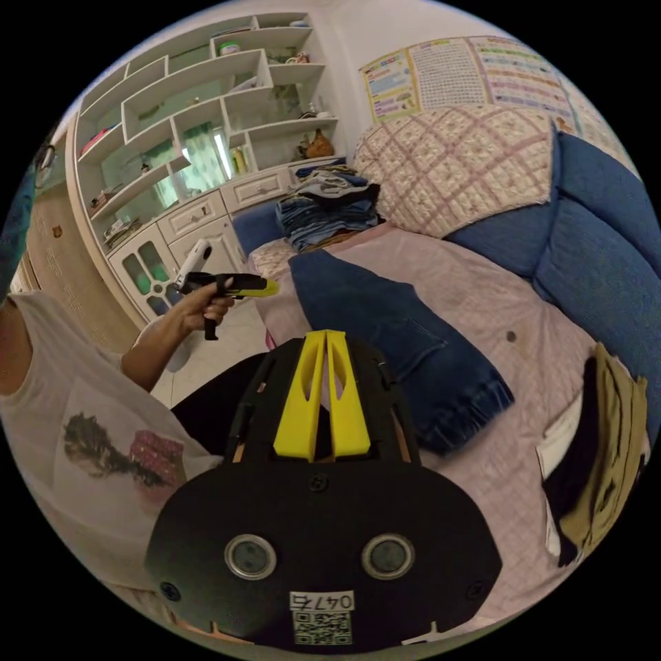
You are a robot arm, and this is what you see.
Prompt: Compute the depth of point 431,286 in camera coordinates. In cm, please.
Response: 75.6

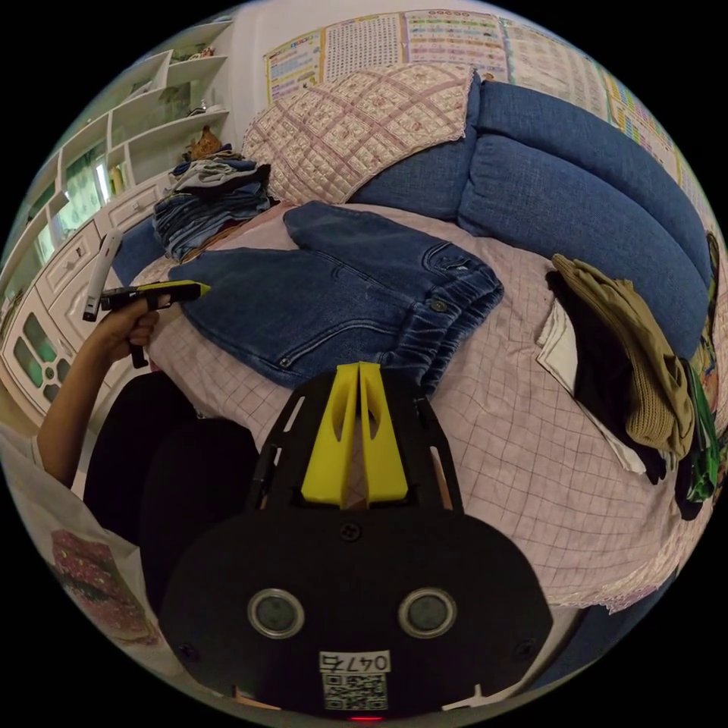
Prompt: Compute the depth of point 305,245 in camera coordinates. In cm, please.
Response: 58.3

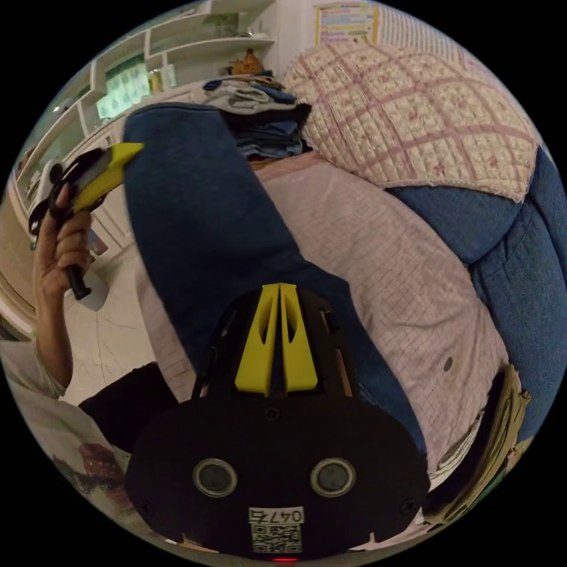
Prompt: Compute the depth of point 414,292 in camera coordinates. In cm, please.
Response: 42.4

